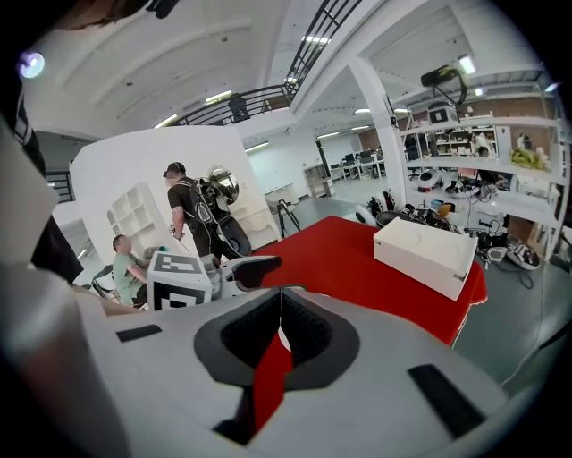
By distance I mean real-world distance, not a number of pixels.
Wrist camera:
Prompt: Calculate the distance from the spot at (315, 149) to the spot at (214, 120). Answer in a sentence.
Response: They're about 3.5 meters apart.

Prompt: The spot at (238, 148) and the spot at (373, 224): distance? Tell me briefly.
Response: Roughly 2.2 meters.

Prompt: In terms of depth, which comes first from the camera: the spot at (373, 224) or the spot at (238, 148)? Answer in a sentence.
Response: The spot at (373, 224) is nearer.

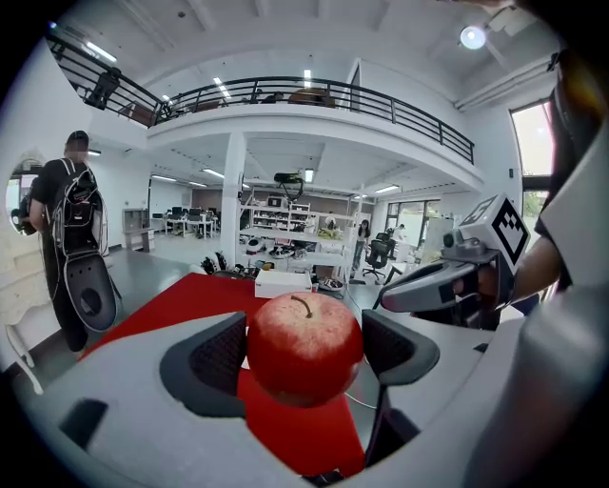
Prompt: Calculate the distance from the spot at (206, 250) to the spot at (336, 182). Answer in a sentence.
Response: They're about 5.4 meters apart.

Prompt: The spot at (363, 127) and the spot at (303, 265): distance? Tell me briefly.
Response: Roughly 2.5 meters.

Prompt: In terms of depth, which comes first from the camera: the spot at (197, 233) or the spot at (206, 250)? Answer in a sentence.
Response: The spot at (206, 250) is nearer.

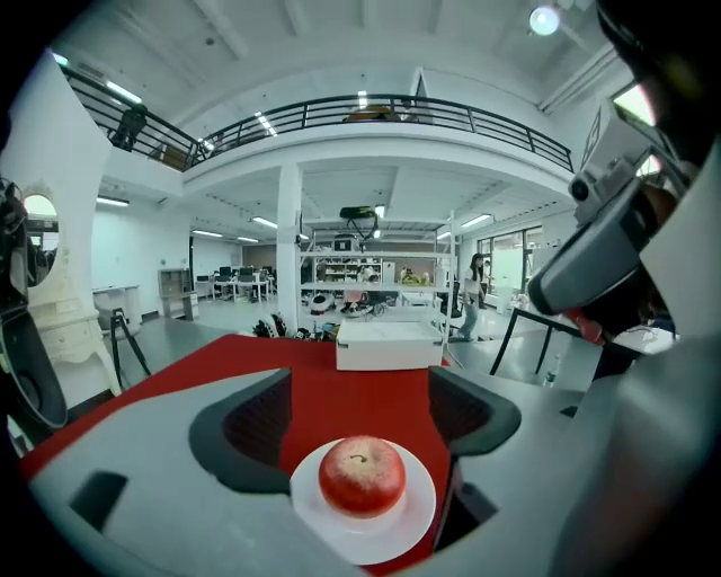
Prompt: Calculate the distance from the spot at (456, 204) to the spot at (415, 318). Answer in a sentence.
Response: They're about 3.3 meters apart.

Prompt: The spot at (376, 129) and the spot at (264, 158): distance? Tell me briefly.
Response: Roughly 1.6 meters.

Prompt: In terms of depth, which comes first from the camera: the spot at (272, 230) or the spot at (456, 204)? Answer in a sentence.
Response: The spot at (456, 204) is nearer.

